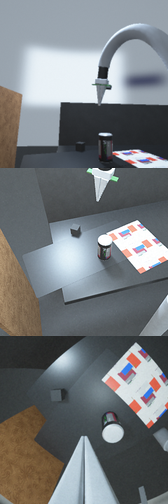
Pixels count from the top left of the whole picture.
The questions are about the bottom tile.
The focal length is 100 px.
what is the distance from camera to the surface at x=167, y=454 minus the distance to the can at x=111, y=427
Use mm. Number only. 1222
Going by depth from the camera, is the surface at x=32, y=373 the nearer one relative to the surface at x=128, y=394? Nope.
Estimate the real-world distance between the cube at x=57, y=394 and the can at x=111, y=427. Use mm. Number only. 217
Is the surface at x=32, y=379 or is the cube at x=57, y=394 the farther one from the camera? surface at x=32, y=379
